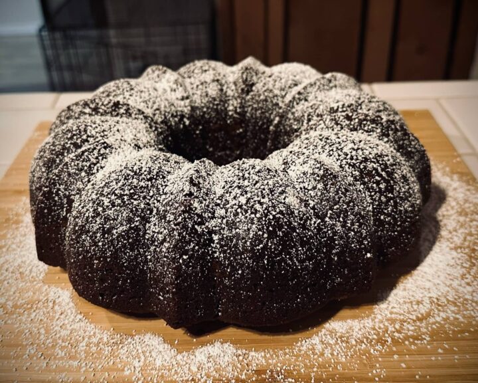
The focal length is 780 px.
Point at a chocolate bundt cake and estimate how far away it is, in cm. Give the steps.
Pixel: (226, 191)
Edges: (33, 204), (428, 181)
Apparent span = √((428 − 33)² + (204 − 181)²) = 396 px
Actual span ≈ 25.0 cm
Depth = focal length × actual span / apparent span = 780 × 25.0 / 396 = 49.2 cm
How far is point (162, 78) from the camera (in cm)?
60.3
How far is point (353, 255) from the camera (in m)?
0.479
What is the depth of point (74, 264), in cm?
48.5
